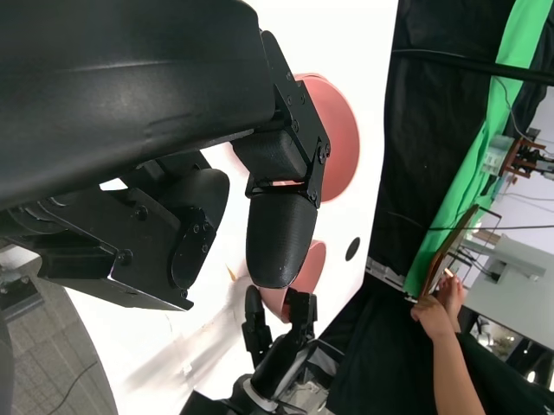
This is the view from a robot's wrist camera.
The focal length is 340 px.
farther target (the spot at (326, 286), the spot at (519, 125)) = spot at (519, 125)
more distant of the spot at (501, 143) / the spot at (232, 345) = spot at (501, 143)
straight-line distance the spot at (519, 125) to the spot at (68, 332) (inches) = 62.0
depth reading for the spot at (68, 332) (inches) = 42.7
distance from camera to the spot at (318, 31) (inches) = 15.0
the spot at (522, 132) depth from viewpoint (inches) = 43.9
